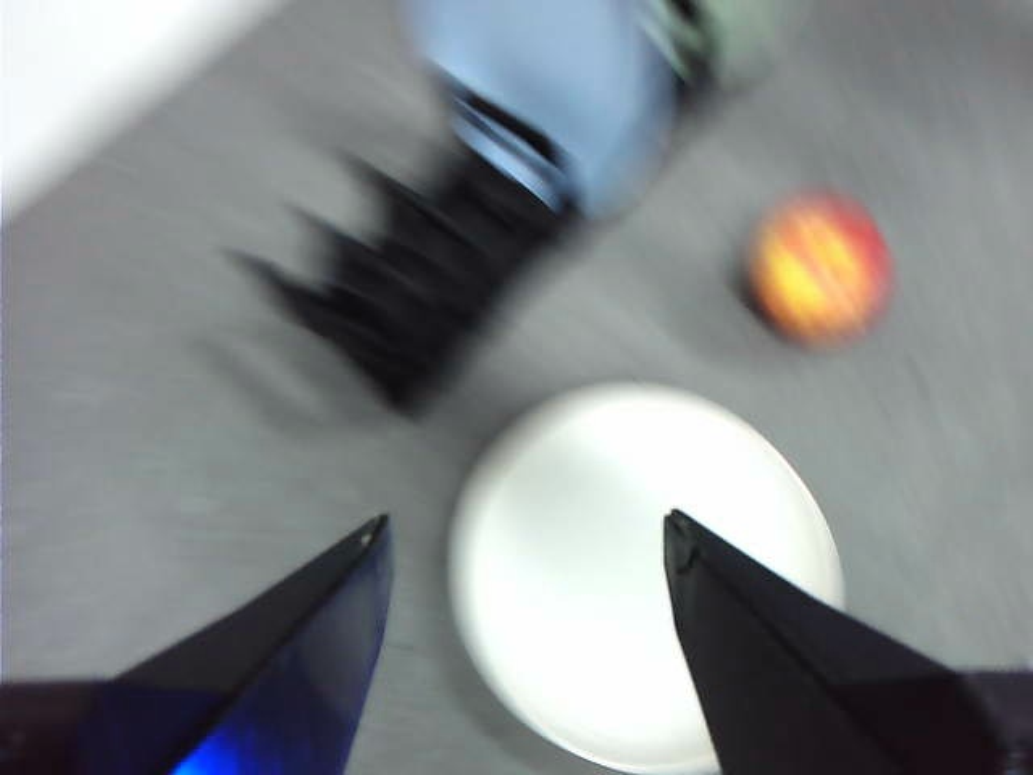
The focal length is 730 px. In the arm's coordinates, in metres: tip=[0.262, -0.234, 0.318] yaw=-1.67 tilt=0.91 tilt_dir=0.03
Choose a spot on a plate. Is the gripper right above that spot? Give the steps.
Plate: at (646, 565)
Spot straight below the gripper: (622, 729)
Error right in the picture ~ 0.020 m
Error up in the picture ~ 0.085 m
Picture right, in the arm's axes = (cos(yaw), sin(yaw)) = (cos(-1.67), sin(-1.67)) = (-0.099, -0.995)
Picture up, in the arm's axes = (-sin(yaw), cos(yaw)) = (0.995, -0.099)
Move = error right * picture right + error up * picture up = 0.020 * (-0.099, -0.995) + 0.085 * (0.995, -0.099) = (0.083, -0.028) m
Goal = tip + move = (0.262, -0.234) + (0.083, -0.028) = (0.345, -0.262) m
Length of the move = sqrt(0.083**2 + (-0.028)**2) = 0.088 m
Lined up (within 0.02 m)? 0.088 >= 0.02, so no
